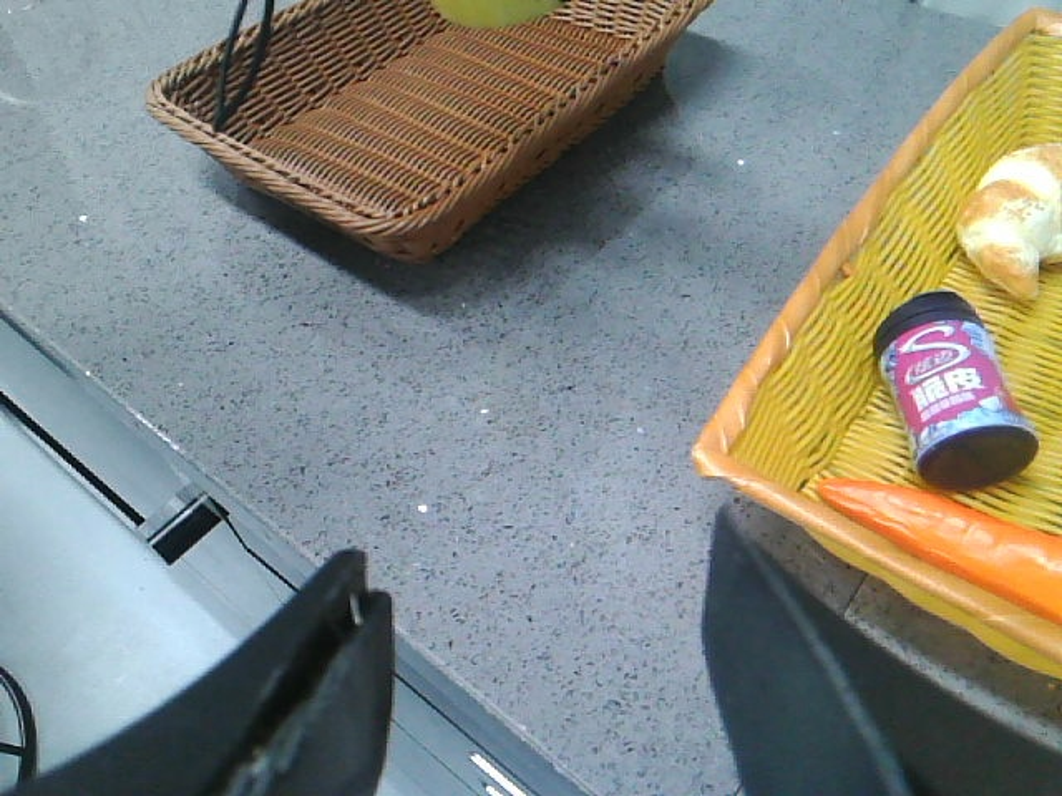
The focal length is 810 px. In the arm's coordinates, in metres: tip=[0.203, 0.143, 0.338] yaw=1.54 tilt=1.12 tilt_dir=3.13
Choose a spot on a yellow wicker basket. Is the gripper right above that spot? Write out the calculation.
Yellow wicker basket: pixel (805, 415)
Where the gripper would land: below the picture
Error right in the picture ≈ 0.110 m
Error up in the picture ≈ 0.179 m
Picture right, in the arm's axes = (cos(yaw), sin(yaw)) = (cos(1.54), sin(1.54)) = (0.031, 1.000)
Picture up, in the arm's axes = (-sin(yaw), cos(yaw)) = (-1.000, 0.031)
Move = error right · picture right + error up · picture up = 0.110 · (0.031, 1.000) + 0.179 · (-1.000, 0.031) = (-0.176, 0.116) m
Goal = tip + move = (0.203, 0.143) + (-0.176, 0.116) = (0.027, 0.259) m
Length of the move = √((-0.176)² + 0.116²) = 0.211 m
Lined up (within 0.02 m)? 0.211 ≥ 0.02, so no
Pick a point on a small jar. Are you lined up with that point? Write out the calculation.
Small jar: pixel (935, 352)
Where the gripper would land: below the picture
Error right in the picture ≈ 0.165 m
Error up in the picture ≈ 0.196 m
Picture right, in the arm's axes = (cos(yaw), sin(yaw)) = (cos(1.54), sin(1.54)) = (0.031, 1.000)
Picture up, in the arm's axes = (-sin(yaw), cos(yaw)) = (-1.000, 0.031)
Move = error right · picture right + error up · picture up = 0.165 · (0.031, 1.000) + 0.196 · (-1.000, 0.031) = (-0.191, 0.171) m
Goal = tip + move = (0.203, 0.143) + (-0.191, 0.171) = (0.012, 0.314) m
Length of the move = √((-0.191)² + 0.171²) = 0.256 m
Lined up (within 0.02 m)? 0.256 ≥ 0.02, so no
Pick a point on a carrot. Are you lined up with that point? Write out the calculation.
Carrot: pixel (1008, 559)
Where the gripper would land: below the picture
Error right in the picture ≈ 0.165 m
Error up in the picture ≈ 0.104 m
Picture right, in the arm's axes = (cos(yaw), sin(yaw)) = (cos(1.54), sin(1.54)) = (0.031, 1.000)
Picture up, in the arm's axes = (-sin(yaw), cos(yaw)) = (-1.000, 0.031)
Move = error right · picture right + error up · picture up = 0.165 · (0.031, 1.000) + 0.104 · (-1.000, 0.031) = (-0.099, 0.168) m
Goal = tip + move = (0.203, 0.143) + (-0.099, 0.168) = (0.104, 0.311) m
Length of the move = √((-0.099)² + 0.168²) = 0.195 m
Lined up (within 0.02 m)? 0.195 ≥ 0.02, so no
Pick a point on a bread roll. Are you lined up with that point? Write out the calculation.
Bread roll: pixel (1013, 216)
Where the gripper would land: below the picture
Error right in the picture ≈ 0.234 m
Error up in the picture ≈ 0.288 m
Picture right, in the arm's axes = (cos(yaw), sin(yaw)) = (cos(1.54), sin(1.54)) = (0.031, 1.000)
Picture up, in the arm's axes = (-sin(yaw), cos(yaw)) = (-1.000, 0.031)
Move = error right · picture right + error up · picture up = 0.234 · (0.031, 1.000) + 0.288 · (-1.000, 0.031) = (-0.281, 0.243) m
Goal = tip + move = (0.203, 0.143) + (-0.281, 0.243) = (-0.078, 0.386) m
Length of the move = √((-0.281)² + 0.243²) = 0.371 m
Lined up (within 0.02 m)? 0.371 ≥ 0.02, so no
